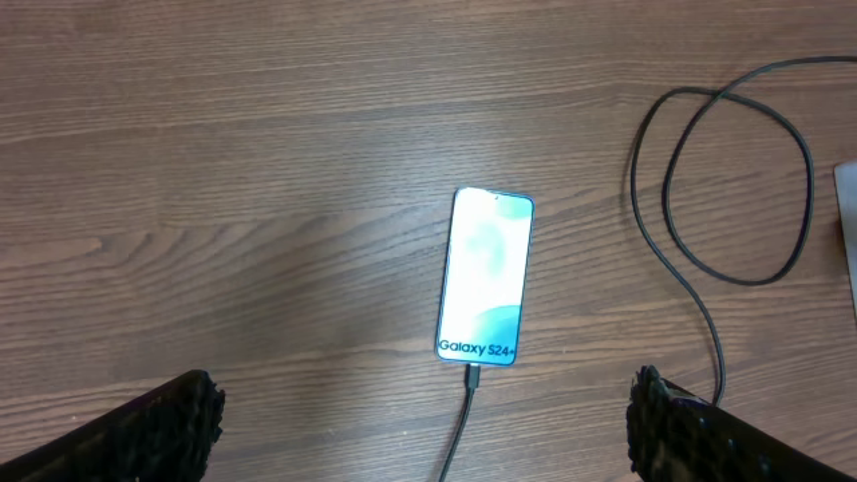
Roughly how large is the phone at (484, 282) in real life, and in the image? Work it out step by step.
Real size ≈ 15.7 cm
Opposite edges: (474, 361), (496, 191)
Size in the image = √((496 − 474)² + (361 − 191)²) = 171 px
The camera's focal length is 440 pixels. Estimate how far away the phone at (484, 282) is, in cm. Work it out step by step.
Depth = focal length × real size ÷ size in the image = 440 × 15.7 ÷ 171 = 40.4 cm
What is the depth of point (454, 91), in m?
0.409
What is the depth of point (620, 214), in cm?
43.0
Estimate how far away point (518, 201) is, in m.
0.405
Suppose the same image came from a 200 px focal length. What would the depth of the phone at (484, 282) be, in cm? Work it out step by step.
Depth = focal length × real size ÷ size in the image = 200 × 15.7 ÷ 171 = 18.4 cm
